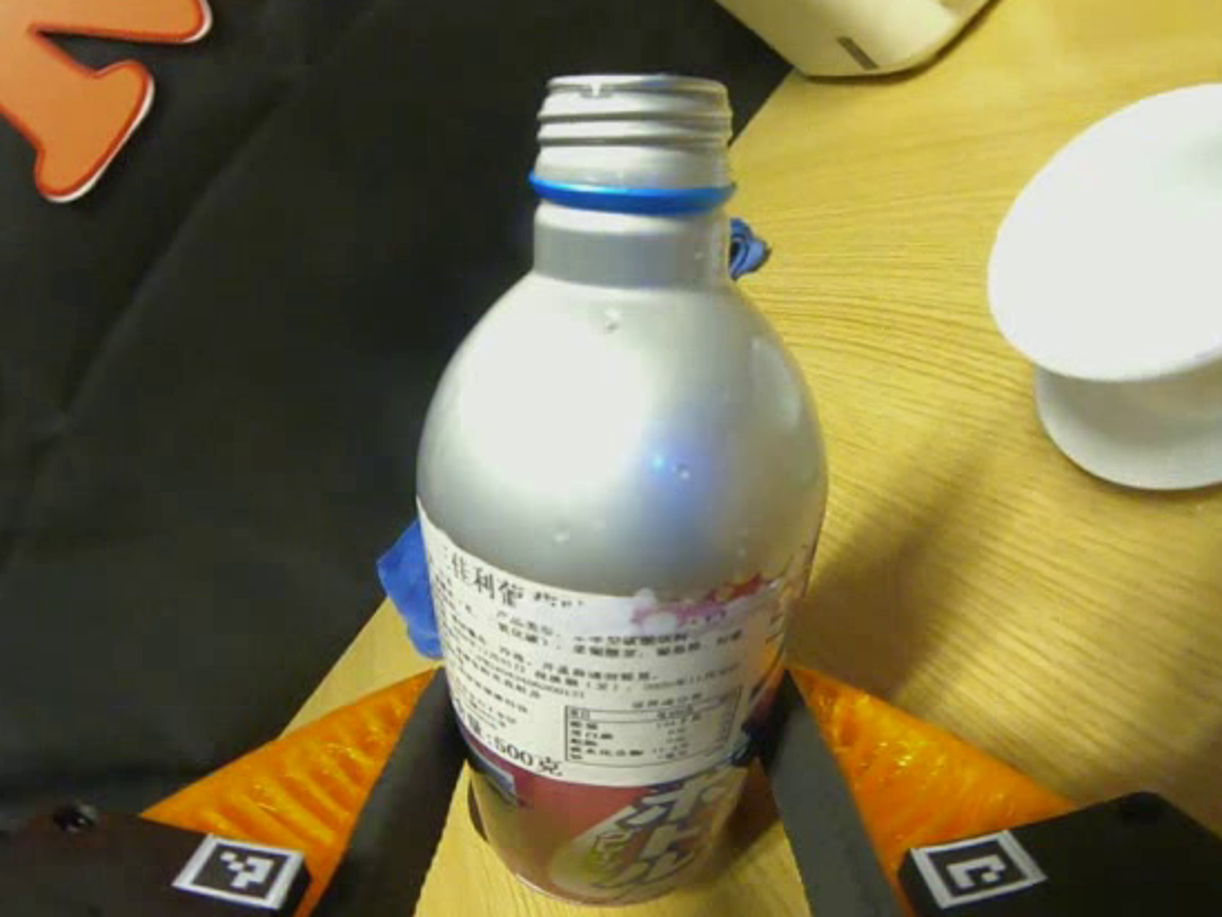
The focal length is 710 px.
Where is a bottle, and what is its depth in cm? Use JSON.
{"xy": [624, 501], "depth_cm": 7.6}
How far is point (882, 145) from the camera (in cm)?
34.4
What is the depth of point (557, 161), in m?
0.082
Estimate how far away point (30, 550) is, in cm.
41.1
